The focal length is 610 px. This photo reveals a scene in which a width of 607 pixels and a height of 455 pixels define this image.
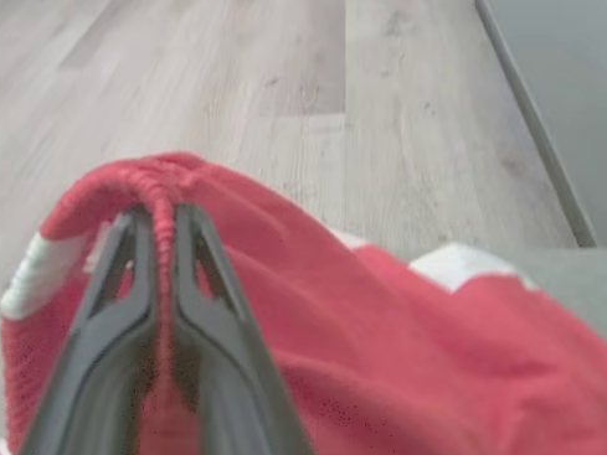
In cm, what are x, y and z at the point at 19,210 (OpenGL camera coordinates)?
(-51.5, 2.8, -103.4)

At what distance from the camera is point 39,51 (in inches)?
62.41

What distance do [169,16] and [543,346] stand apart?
1.637 m

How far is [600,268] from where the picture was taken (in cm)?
34.8

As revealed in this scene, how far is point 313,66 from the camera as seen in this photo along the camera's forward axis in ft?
4.369

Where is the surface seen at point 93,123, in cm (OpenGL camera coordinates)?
(-44.8, 22.4, -124.2)

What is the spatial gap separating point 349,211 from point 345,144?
0.182 meters

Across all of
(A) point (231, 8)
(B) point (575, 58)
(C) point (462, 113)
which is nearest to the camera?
(B) point (575, 58)

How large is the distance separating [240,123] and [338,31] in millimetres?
425

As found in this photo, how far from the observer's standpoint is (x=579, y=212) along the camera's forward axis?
2.549ft

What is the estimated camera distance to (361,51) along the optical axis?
1.362 metres

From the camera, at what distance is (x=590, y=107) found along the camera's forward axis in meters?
0.715

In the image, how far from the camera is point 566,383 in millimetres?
199

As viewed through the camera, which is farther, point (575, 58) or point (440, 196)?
point (440, 196)

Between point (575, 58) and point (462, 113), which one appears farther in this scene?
point (462, 113)

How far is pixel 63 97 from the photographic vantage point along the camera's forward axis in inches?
53.25

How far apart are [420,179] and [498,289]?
30.45 inches

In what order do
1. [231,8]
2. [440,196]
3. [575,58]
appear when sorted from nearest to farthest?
[575,58] → [440,196] → [231,8]

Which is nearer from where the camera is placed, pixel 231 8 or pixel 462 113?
pixel 462 113

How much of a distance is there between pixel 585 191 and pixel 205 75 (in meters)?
0.869

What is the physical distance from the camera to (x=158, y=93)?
1.308m

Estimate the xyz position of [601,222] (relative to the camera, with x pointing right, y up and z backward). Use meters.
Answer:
(0.294, 0.008, -0.691)

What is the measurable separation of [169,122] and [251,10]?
567mm
